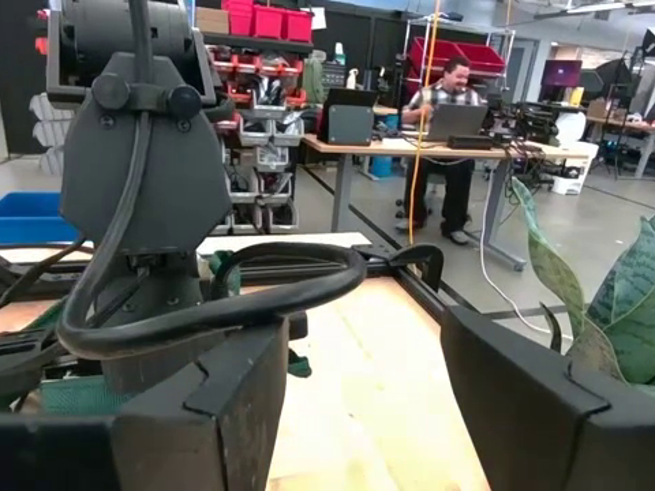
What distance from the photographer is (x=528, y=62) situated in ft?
17.158

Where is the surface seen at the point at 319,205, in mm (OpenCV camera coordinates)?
(-60, -316, 3470)

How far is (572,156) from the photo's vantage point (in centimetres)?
285.9

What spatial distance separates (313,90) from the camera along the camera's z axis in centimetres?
243.1

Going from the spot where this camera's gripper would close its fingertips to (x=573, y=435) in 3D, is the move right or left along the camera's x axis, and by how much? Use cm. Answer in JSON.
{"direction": "right", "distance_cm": 2.4}

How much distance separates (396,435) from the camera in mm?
382

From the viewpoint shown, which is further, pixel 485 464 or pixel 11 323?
pixel 11 323

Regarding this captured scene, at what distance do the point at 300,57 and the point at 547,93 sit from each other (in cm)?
394.1

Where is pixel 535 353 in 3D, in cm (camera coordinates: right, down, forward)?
(3.6, 1.9, 7.7)

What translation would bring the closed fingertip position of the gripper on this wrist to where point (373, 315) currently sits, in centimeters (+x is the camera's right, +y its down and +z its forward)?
(4.9, 7.1, 45.6)

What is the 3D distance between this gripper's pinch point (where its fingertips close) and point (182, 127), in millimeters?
117

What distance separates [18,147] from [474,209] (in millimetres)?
4101

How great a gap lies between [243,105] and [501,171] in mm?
1700

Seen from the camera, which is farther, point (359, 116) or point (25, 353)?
point (359, 116)

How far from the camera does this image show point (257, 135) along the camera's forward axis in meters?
2.066

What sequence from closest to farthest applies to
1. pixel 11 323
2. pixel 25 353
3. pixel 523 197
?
pixel 25 353 → pixel 523 197 → pixel 11 323

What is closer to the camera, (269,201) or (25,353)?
(25,353)

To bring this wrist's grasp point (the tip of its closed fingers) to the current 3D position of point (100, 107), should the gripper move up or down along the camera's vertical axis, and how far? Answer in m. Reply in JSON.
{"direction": "up", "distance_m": 0.071}

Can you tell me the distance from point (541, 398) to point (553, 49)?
20.329ft

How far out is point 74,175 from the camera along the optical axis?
0.161m

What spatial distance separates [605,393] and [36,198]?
2.509 metres

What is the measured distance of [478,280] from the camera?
266.0 centimetres

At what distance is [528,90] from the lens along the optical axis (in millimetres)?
5302

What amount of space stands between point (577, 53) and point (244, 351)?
623.3 cm

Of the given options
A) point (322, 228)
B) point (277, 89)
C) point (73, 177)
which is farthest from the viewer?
point (322, 228)

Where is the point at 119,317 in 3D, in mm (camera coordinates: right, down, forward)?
(-95, 33, 199)

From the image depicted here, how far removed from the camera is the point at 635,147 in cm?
520.8
